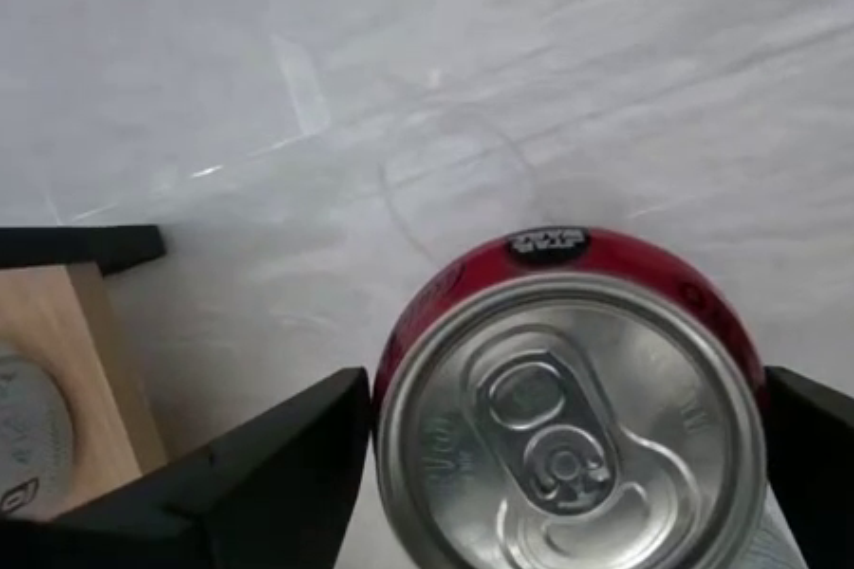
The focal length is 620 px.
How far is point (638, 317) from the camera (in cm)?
8.3
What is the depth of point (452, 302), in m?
0.086
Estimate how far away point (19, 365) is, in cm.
17.0
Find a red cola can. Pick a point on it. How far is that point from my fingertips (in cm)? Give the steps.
Where the fingertips would meet: at (571, 399), depth ≈ 10.9 cm
Red cola can: at (570, 382), depth ≈ 8.4 cm
Forward = object depth − fingertip depth = 8.4 − 10.9 = -2.5 cm
Right of the fingertips ≈ -0.3 cm
Down from the fingertips ≈ -0.7 cm
Distance = √(forward² + right² + down²) = √((-2.5)² + (-0.3)² + (-0.7)²) = 2.6 cm
